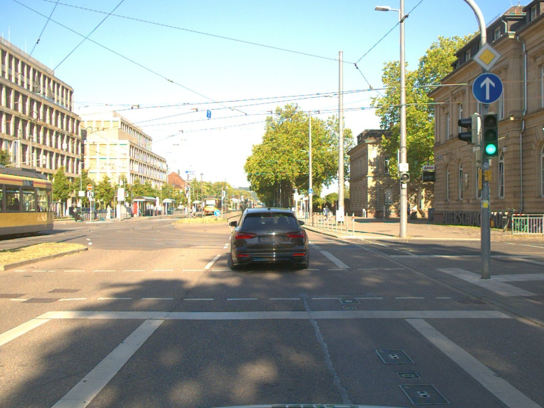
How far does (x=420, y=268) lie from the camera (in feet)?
42.3

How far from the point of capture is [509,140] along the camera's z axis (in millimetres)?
30428

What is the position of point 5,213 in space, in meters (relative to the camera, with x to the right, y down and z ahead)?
(-12.51, 0.42, 26.15)

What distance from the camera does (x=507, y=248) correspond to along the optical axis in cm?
1782

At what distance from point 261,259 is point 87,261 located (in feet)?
19.8

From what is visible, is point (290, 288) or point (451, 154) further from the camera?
point (451, 154)

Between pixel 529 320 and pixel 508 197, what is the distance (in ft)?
83.4

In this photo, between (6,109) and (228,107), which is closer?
(228,107)

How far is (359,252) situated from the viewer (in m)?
17.0

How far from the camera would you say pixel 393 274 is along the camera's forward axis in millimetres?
11809

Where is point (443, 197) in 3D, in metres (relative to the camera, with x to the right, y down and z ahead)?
(13.61, -0.54, 43.34)

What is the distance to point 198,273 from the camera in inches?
487

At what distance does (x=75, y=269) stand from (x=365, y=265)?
7044mm

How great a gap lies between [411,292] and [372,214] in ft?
210

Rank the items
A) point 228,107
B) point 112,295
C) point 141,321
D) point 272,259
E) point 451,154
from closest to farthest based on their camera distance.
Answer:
point 141,321
point 112,295
point 272,259
point 228,107
point 451,154

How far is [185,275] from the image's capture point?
12053 mm

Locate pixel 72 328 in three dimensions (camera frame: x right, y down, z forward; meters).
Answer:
(-2.50, 1.49, 6.97)

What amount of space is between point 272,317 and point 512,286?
5001mm

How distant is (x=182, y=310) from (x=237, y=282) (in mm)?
2929

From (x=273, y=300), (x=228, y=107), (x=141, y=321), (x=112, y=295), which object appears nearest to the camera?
(x=141, y=321)

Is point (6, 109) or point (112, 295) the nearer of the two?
point (112, 295)

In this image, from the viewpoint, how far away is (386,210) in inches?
2867

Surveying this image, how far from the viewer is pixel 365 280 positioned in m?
11.1
